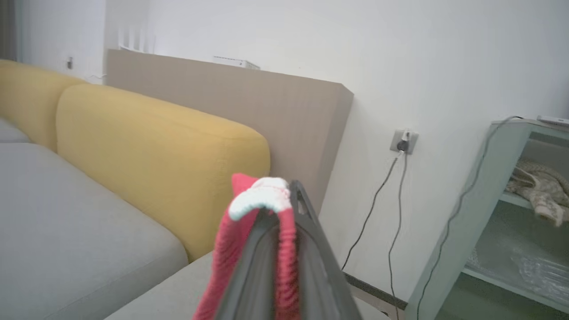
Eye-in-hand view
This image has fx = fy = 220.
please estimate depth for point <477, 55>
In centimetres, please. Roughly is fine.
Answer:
Looks like 76 cm.
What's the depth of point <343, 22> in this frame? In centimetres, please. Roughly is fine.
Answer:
Close to 91 cm.
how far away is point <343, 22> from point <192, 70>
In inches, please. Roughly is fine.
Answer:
That's roughly 27 in.
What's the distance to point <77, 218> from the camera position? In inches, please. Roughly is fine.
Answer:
It's 23 in away.
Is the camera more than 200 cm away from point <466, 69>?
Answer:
no
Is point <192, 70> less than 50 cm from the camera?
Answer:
no
